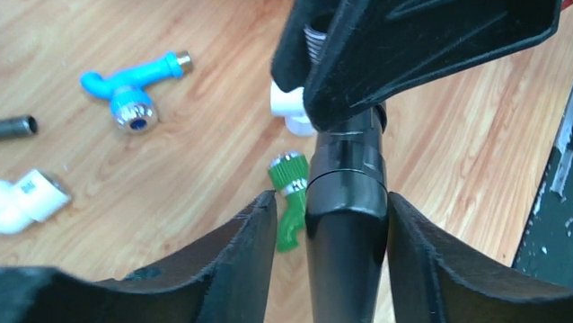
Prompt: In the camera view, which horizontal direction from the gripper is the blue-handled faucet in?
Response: left

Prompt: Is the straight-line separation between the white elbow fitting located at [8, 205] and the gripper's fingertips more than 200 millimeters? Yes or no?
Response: yes

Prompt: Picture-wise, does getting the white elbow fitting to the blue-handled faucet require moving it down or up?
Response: up

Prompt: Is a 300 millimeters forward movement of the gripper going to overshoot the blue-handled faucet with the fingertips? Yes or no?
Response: yes

